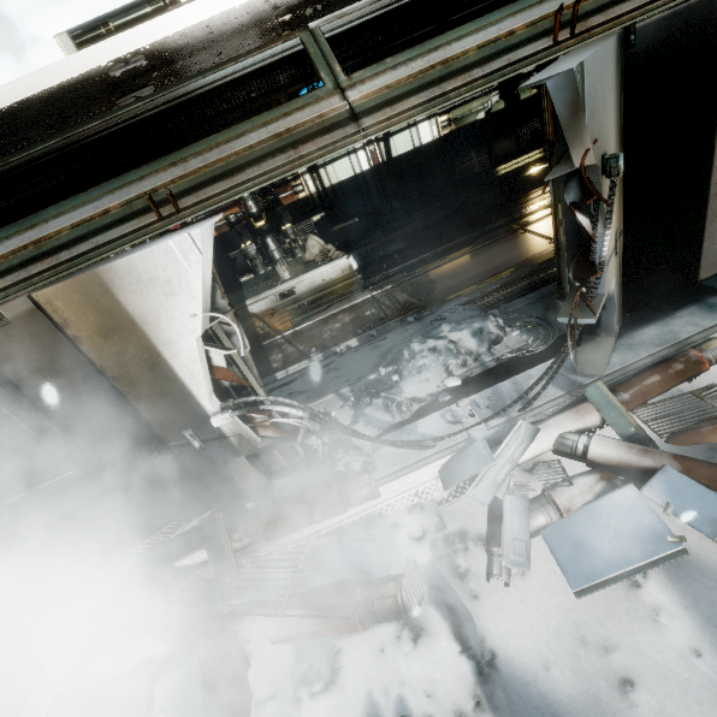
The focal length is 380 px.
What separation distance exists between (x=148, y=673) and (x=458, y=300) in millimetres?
6267

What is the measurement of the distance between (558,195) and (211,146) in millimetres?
3207

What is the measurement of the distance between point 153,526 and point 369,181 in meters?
9.80

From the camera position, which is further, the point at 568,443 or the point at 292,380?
the point at 292,380

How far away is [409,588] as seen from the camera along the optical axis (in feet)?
10.2

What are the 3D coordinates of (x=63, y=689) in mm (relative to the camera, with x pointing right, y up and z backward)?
(-2551, -2868, -3393)

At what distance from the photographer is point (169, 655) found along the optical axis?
3324 mm

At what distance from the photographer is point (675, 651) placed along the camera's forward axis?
7.72 feet

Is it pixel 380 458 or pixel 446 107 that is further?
pixel 446 107

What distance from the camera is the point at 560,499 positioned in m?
2.99

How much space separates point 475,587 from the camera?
9.85 ft

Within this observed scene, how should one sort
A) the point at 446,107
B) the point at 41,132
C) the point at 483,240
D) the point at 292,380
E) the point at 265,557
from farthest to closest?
1. the point at 446,107
2. the point at 483,240
3. the point at 292,380
4. the point at 41,132
5. the point at 265,557

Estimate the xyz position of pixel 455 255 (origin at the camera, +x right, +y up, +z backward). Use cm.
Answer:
(214, 226, -840)

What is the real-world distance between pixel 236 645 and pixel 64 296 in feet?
9.83

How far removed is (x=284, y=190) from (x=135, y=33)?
6064 millimetres

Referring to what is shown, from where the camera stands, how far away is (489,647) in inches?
108

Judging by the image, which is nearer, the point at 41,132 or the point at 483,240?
the point at 41,132

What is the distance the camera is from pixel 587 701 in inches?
92.4

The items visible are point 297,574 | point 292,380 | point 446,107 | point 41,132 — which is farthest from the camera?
point 446,107

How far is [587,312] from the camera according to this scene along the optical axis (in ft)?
10.7

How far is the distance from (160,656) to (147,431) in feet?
6.34

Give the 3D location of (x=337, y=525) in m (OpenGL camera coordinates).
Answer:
(-0.20, -1.60, -3.69)

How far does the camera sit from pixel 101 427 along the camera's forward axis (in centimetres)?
374
